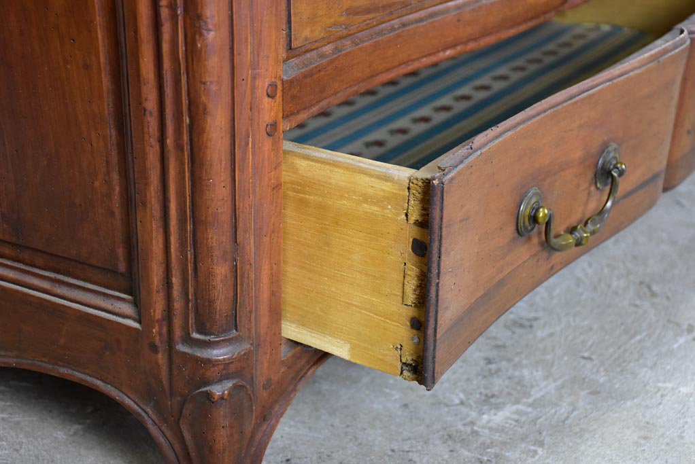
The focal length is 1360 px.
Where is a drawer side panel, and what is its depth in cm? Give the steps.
Position in the image: (349, 259)
Edges: (326, 151), (374, 367)
Apparent size = √((374 − 326)² + (367 − 151)²) = 221 px
Real size ≈ 17.7 cm
Distance = focal length × real size / apparent size = 1360 × 17.7 / 221 = 108.9 cm
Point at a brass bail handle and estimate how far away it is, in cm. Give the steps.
Position in the image: (579, 230)
Edges: (522, 236), (625, 168)
Apparent size = √((625 − 522)² + (236 − 168)²) = 123 px
Real size ≈ 10.9 cm
Distance = focal length × real size / apparent size = 1360 × 10.9 / 123 = 120.5 cm
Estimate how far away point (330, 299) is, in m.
1.114
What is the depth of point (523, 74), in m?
1.446
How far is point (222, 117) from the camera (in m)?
1.021
